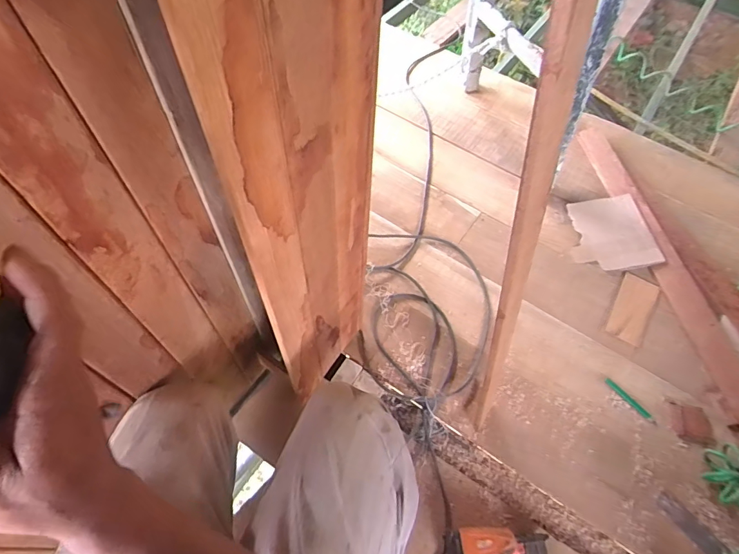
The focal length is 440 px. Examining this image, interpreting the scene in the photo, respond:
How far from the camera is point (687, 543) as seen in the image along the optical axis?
2.273 ft

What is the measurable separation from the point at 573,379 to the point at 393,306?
1.270ft

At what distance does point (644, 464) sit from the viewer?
776 mm

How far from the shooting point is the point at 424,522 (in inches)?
30.35

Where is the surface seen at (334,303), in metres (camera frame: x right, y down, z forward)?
(-0.057, 0.042, 0.727)

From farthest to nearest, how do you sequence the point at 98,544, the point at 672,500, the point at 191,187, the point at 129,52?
the point at 672,500
the point at 191,187
the point at 129,52
the point at 98,544

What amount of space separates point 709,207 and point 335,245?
0.947 m

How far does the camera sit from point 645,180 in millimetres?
1072

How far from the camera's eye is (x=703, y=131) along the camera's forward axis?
2.181 m

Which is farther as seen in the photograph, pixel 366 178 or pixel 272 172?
pixel 366 178

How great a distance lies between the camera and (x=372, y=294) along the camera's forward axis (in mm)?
1006

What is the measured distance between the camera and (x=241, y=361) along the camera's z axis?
792 millimetres

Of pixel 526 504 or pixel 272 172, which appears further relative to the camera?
pixel 526 504

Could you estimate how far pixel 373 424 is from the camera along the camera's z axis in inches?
22.37

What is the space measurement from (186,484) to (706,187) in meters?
1.237

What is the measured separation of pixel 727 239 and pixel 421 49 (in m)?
1.025

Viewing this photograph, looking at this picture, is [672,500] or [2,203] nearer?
[2,203]

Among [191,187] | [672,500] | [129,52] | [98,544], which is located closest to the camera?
[98,544]

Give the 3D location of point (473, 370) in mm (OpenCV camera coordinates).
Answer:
(212, 192, 909)

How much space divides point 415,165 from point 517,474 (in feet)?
2.543

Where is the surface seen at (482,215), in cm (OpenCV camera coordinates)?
(28.4, -15.4, 110.7)

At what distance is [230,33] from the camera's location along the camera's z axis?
0.878 ft

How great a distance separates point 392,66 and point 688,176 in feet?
2.833
